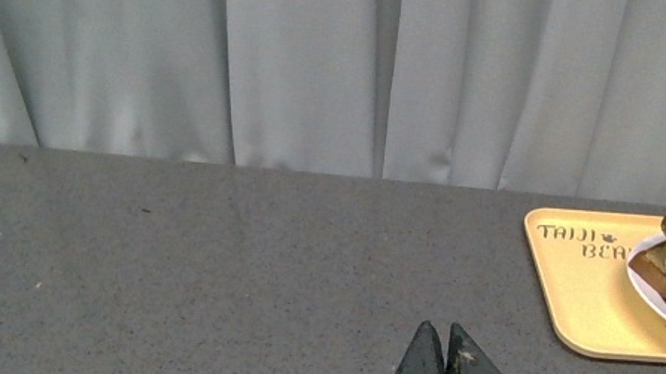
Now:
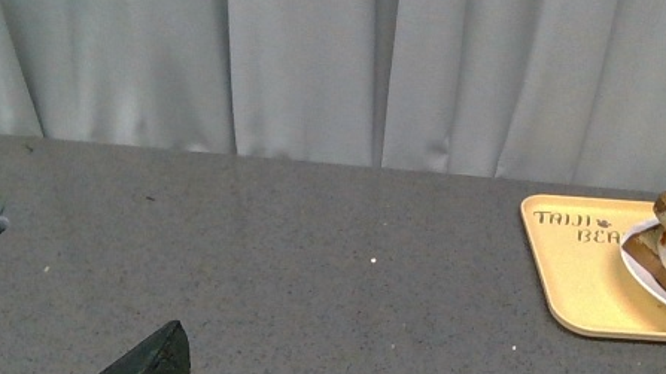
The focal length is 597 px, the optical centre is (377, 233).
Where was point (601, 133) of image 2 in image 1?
[606, 145]
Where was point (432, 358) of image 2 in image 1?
out of view
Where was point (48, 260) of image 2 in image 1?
[40, 275]
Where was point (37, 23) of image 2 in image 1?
[33, 30]
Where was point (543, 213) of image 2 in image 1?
[546, 227]
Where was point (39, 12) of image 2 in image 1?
[34, 20]
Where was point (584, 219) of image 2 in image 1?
[589, 234]
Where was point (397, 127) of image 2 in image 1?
[398, 138]
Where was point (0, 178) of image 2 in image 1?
out of view
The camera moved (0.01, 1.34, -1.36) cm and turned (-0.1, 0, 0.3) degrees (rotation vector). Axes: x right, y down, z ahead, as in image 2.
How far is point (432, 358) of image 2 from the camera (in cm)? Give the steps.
Same point in image 1: out of view, so can't triangulate
Depth ~ 47.6 cm
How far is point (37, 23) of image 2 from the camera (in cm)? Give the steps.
Same point in image 1: (33, 30)
Lens distortion: small
Corrected for the turn = (33, 30) rotated by (0.1, 0, -0.3) degrees = (32, 31)
Disparity in y = 31 - 23 = 8 px, too small to triangulate
Depth ~ 69.2 cm
